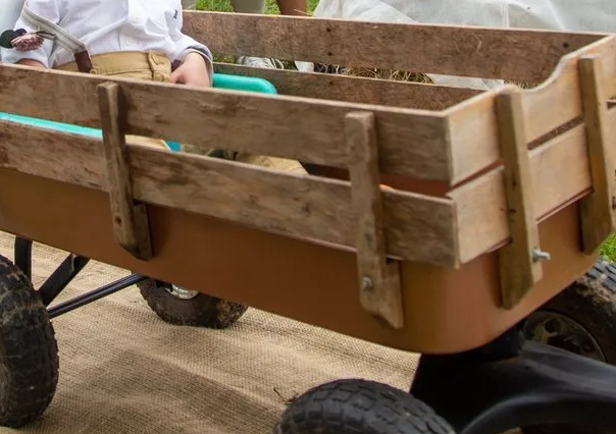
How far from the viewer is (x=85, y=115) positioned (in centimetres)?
204

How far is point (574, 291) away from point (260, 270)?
2.19 ft

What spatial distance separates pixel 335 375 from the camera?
2.67m

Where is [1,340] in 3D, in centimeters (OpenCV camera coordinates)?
(-65, 26, 230)

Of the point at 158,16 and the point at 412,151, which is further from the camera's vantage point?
the point at 158,16

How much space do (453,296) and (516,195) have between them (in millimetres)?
185

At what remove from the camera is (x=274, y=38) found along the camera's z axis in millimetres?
2567

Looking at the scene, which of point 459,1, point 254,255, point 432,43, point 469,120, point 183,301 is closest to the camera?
point 469,120

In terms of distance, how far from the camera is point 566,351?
6.61ft

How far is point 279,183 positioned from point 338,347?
3.76 feet

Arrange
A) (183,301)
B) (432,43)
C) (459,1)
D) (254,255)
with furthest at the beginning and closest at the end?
(459,1), (183,301), (432,43), (254,255)

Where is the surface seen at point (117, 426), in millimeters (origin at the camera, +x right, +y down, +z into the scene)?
(-443, 487, 2512)

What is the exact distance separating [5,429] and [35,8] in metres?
0.97

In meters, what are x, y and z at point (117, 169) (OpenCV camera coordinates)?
(-0.35, -0.09, 1.98)

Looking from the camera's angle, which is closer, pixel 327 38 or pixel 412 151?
pixel 412 151

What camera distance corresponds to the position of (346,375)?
2679 millimetres

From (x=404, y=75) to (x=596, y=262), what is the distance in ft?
6.66

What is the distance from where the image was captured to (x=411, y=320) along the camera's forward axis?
66.1 inches

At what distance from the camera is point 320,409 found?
1730 mm

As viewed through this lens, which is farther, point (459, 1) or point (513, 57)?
point (459, 1)

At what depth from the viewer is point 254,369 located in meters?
2.74

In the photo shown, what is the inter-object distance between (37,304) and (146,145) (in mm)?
511

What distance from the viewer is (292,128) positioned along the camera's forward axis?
173 centimetres
